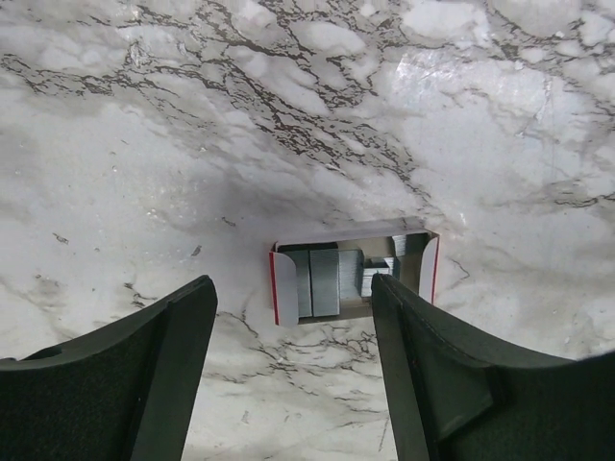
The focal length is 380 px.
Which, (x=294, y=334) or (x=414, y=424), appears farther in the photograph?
(x=294, y=334)

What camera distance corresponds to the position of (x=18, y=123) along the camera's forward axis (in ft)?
0.45

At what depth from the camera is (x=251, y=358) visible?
0.627 ft

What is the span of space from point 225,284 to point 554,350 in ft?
0.60

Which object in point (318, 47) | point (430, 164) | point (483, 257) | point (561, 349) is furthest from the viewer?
point (561, 349)

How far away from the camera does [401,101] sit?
0.15 meters

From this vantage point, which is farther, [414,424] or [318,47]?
[318,47]

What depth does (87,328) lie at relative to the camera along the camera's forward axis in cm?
17.5

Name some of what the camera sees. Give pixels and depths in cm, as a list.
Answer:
- stapler (354,279): 17.6 cm

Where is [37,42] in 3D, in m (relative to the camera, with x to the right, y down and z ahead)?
(-0.093, -0.066, 0.128)

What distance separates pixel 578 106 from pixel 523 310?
0.332ft

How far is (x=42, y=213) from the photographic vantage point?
151mm

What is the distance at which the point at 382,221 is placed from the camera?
0.17 metres

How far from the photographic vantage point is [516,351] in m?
0.07

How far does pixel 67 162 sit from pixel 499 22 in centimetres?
17.2

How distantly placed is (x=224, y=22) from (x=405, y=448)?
0.481ft

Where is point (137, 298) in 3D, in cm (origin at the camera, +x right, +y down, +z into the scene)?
(-7.9, 2.9, 17.1)

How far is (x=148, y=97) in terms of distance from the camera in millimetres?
138
